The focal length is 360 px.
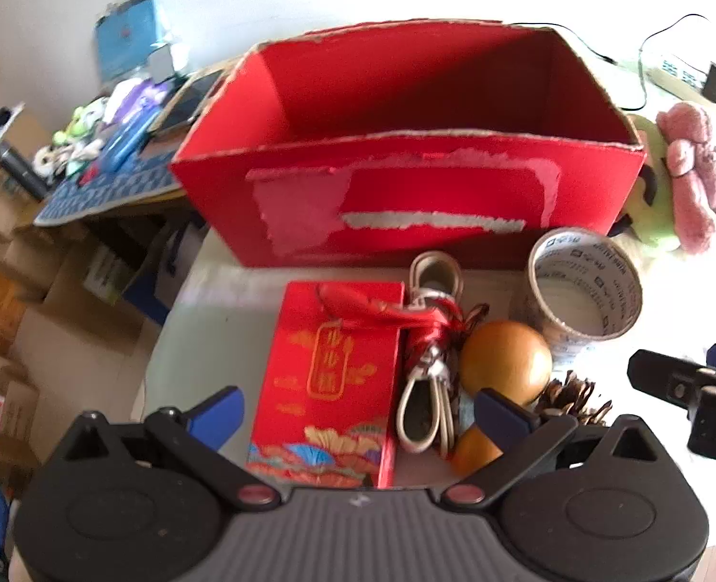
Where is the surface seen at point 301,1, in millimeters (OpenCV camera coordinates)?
(-118, -595, 546)

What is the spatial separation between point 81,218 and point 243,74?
453 mm

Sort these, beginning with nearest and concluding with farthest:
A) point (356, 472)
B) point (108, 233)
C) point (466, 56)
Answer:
1. point (356, 472)
2. point (466, 56)
3. point (108, 233)

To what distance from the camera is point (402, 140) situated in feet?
0.549

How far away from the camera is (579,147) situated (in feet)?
0.486

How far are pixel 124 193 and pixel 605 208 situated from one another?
603 mm

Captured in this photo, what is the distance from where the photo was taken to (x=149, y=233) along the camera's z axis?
2.958ft

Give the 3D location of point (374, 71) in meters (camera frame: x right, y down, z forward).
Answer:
(0.015, -0.216, 0.303)

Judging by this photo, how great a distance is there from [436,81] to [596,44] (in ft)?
1.518

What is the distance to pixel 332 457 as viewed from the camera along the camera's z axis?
0.179 meters

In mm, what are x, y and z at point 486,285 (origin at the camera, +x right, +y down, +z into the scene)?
(96, -5, 255)

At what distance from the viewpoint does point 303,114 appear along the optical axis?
358mm

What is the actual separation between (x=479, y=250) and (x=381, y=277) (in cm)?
7.7

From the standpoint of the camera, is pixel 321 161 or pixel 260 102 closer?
pixel 321 161

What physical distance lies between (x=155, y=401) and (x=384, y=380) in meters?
0.207

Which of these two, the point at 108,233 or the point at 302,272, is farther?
the point at 108,233

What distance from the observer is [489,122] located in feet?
1.089

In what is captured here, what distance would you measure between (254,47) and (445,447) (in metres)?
0.373

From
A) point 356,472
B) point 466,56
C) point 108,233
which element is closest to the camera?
point 356,472

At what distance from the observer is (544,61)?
0.252 meters

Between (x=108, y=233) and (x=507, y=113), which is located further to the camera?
(x=108, y=233)

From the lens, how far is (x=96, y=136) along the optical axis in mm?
586

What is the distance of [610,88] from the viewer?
1.177 feet
